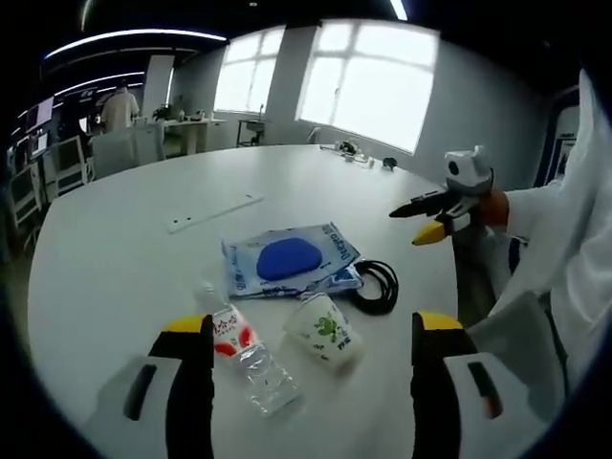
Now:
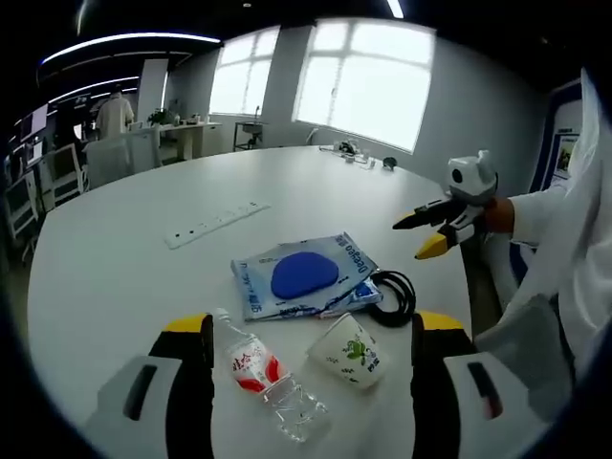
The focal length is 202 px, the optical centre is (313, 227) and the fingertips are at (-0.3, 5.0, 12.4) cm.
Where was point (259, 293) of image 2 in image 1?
[245, 273]
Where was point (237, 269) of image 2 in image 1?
[227, 251]
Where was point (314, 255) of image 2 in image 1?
[299, 242]
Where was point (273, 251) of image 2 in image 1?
[262, 237]
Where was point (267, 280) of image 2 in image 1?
[253, 262]
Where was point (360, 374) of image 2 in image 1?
[330, 351]
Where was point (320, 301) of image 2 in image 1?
[302, 283]
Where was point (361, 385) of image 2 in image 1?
[332, 364]
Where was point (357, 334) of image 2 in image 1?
[329, 312]
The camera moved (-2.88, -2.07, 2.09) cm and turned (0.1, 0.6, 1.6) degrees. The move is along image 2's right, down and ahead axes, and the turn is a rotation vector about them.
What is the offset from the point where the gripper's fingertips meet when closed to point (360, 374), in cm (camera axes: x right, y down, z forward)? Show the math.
In image 1: (330, 351)
Lens distortion: too large to triangulate
Depth by eye ~ 16.7 cm
Right of the camera ~ 4.9 cm
Down from the camera ~ 15.4 cm
From the fingertips = (right, down, depth) - fingertips = (4.9, 15.4, 16.7) - (-0.3, 5.0, 12.4) = (5.2, 10.4, 4.3) cm
Between the fingers? no
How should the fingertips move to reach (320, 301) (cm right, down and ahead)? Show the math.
In image 1: (302, 283)
Lens distortion: small
Without the rotation = (302, 283) rotated by (-0.1, -0.6, -1.6) degrees = (301, 284)
Disparity in x = 301 - 320 = -19 px
Pixels from centre = 301 - 313 = -12 px
Depth = (focal length * move right - pixels from centre * move ahead) / disparity = (202 * (-2.88) - (-12) * 2.09) / (-19) = (-581.76 - (-25.08)) / (-19) = -556.68 / (-19) = 29.3 cm
Right of the camera ~ 1.1 cm
Down from the camera ~ 11.2 cm
From the fingertips = (right, down, depth) - fingertips = (1.1, 11.2, 29.3) - (-0.3, 5.0, 12.4) = (1.4, 6.2, 16.9) cm
Between the fingers? no
